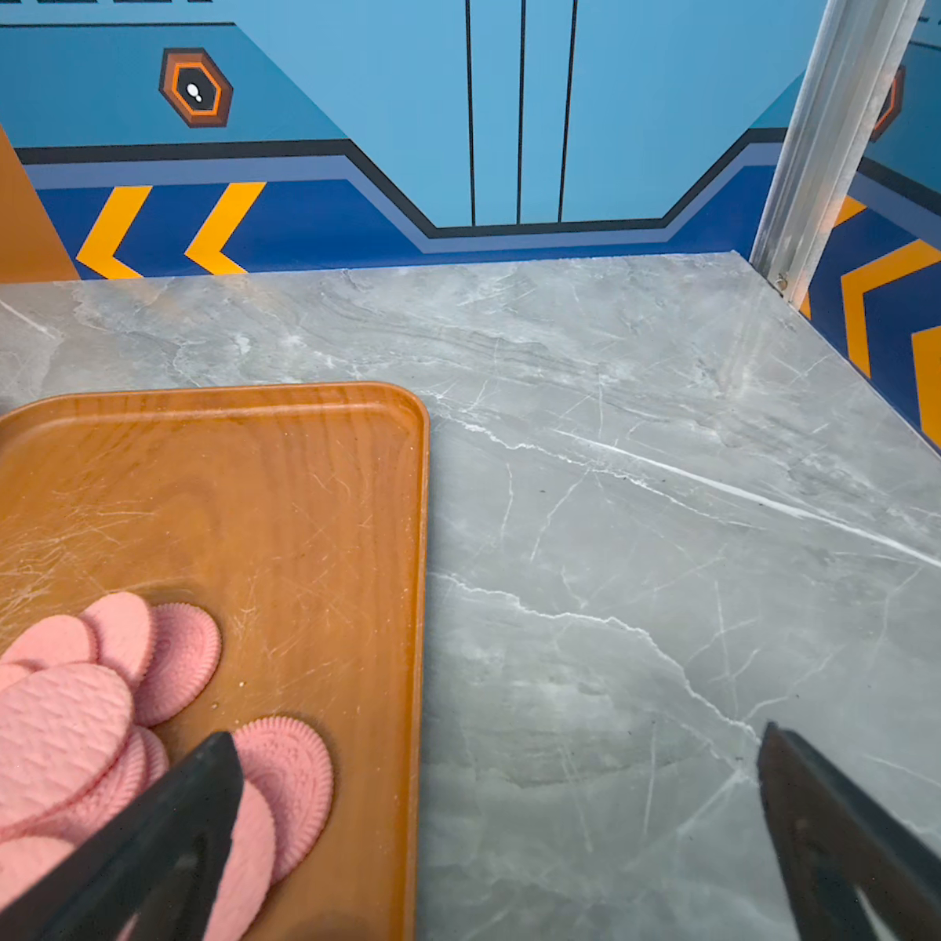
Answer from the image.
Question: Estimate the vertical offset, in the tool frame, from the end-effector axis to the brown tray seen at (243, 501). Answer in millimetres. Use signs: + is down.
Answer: 36

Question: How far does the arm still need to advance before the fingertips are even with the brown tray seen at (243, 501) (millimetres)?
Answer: 144

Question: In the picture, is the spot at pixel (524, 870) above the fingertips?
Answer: no

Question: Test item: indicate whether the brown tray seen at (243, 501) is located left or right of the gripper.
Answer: left

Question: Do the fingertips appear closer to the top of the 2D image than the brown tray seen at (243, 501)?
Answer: no

